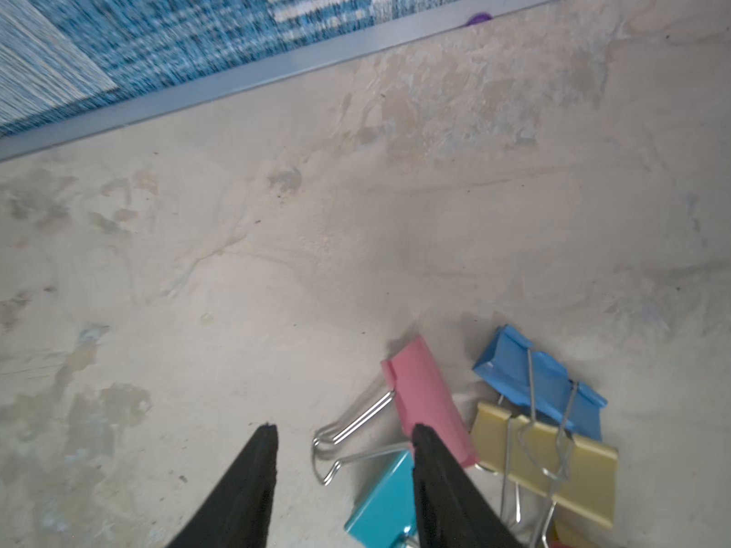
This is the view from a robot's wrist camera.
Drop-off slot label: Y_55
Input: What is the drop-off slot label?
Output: The drop-off slot label is Y_55.
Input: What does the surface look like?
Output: It is a pale, grayish surface with worn, blotchy patches.
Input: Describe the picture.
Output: Several colorful binder clips lie near two dark gripper fingers on a blotchy pale surface, with a blue woven-looking item along the top edge.
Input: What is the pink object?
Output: It is a binder clip with silver wire handles.
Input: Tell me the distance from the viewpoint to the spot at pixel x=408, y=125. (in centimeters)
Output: 19.0cm
